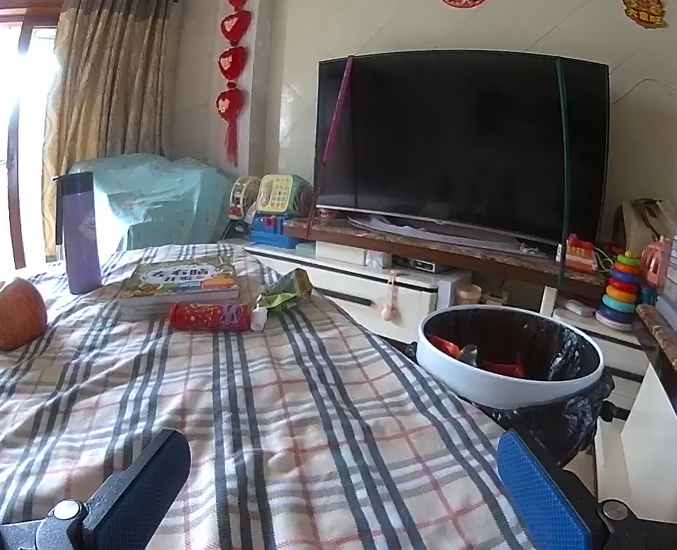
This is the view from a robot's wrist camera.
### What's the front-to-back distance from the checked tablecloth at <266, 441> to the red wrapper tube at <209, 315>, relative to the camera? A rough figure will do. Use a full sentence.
The red wrapper tube at <209, 315> is more remote from the camera than the checked tablecloth at <266, 441> by 16 cm.

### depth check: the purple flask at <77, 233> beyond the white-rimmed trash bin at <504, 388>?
Yes.

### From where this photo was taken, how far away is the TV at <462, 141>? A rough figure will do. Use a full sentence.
Judging by eye, the TV at <462, 141> is 130 cm from the camera.

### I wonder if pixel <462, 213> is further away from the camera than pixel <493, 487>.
Yes.

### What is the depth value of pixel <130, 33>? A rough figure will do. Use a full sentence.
In this image, the depth of pixel <130, 33> is roughly 198 cm.

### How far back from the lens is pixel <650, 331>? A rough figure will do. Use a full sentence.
The range from the camera to pixel <650, 331> is 60 cm.

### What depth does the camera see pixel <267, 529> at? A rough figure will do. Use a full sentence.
The camera is separated from pixel <267, 529> by 16 cm.

